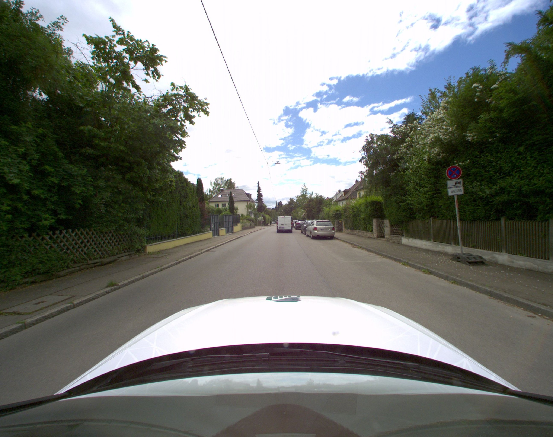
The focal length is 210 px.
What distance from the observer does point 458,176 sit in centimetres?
630

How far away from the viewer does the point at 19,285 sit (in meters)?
4.62

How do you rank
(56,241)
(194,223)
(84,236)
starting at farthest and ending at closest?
(194,223)
(84,236)
(56,241)

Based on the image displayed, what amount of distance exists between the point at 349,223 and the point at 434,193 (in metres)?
9.93

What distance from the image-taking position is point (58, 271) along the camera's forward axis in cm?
535

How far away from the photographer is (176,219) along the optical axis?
11.7 meters

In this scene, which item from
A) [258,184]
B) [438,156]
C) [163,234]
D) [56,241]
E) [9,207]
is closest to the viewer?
[9,207]

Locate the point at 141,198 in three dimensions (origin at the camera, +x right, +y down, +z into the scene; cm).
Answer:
(-539, -70, 805)

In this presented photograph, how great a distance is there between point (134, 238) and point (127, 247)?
0.40 meters

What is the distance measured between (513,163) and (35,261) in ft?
38.1

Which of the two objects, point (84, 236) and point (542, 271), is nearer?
point (542, 271)

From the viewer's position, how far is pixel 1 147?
13.2 ft

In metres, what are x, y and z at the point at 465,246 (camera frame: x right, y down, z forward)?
(6.01, 0.94, 6.70)

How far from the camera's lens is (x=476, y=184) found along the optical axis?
603 cm

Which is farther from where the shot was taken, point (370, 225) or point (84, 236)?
point (370, 225)

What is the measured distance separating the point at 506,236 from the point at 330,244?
734cm

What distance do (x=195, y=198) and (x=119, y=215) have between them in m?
7.39

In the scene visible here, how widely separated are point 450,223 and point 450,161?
2170mm

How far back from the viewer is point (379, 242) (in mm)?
11186

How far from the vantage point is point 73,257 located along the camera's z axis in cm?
584

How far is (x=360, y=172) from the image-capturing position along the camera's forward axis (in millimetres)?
11112

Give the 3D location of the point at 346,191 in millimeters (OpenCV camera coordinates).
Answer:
(17346, -6770, 54068)

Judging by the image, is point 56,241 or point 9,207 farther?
point 56,241
